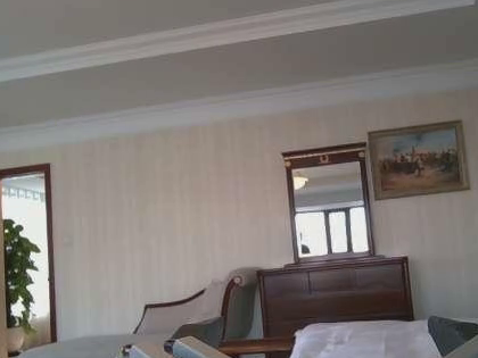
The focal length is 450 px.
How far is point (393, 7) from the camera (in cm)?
292.0
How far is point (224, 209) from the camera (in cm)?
399.3
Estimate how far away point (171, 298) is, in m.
3.999
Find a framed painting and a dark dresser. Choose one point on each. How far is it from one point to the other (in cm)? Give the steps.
Framed painting: at (415, 159), depth ≈ 378.3 cm
Dark dresser: at (352, 290), depth ≈ 333.3 cm
Offset in the image plane ≈ 119.2 cm
Depth offset = 378.3 - 333.3 = 45.0 cm
Total distance = √(offset in the image plane² + depth offset²) = √(119.2² + 45.0²) = 127.4 cm
